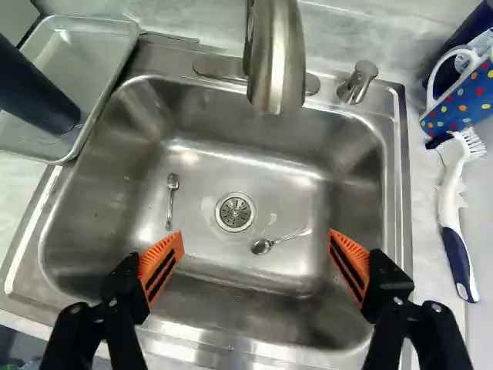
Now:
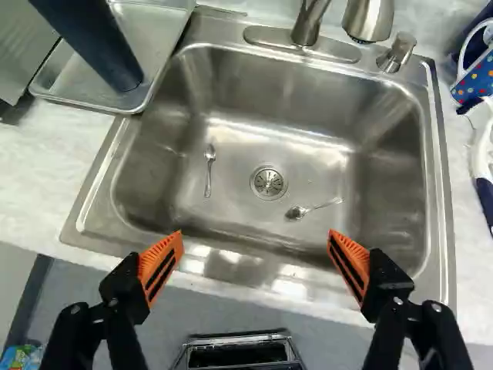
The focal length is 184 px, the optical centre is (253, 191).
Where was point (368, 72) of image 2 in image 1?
[328, 104]
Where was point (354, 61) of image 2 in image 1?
[313, 92]
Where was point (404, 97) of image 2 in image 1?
[367, 130]
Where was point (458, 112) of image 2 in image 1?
[428, 147]
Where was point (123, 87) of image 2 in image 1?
[58, 131]
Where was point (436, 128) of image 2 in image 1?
[399, 168]
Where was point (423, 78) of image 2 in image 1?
[389, 107]
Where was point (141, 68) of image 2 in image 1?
[78, 107]
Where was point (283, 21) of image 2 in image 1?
[236, 48]
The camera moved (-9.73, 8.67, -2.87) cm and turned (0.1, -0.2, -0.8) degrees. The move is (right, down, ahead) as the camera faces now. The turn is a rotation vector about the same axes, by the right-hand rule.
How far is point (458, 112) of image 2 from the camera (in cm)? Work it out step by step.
Match in image 1: (428, 147)
Lens distortion: too large to triangulate
Estimated depth ≈ 37.1 cm
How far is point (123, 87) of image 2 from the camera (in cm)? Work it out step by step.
Match in image 1: (58, 131)
Lens distortion: too large to triangulate
Estimated depth ≈ 34.7 cm
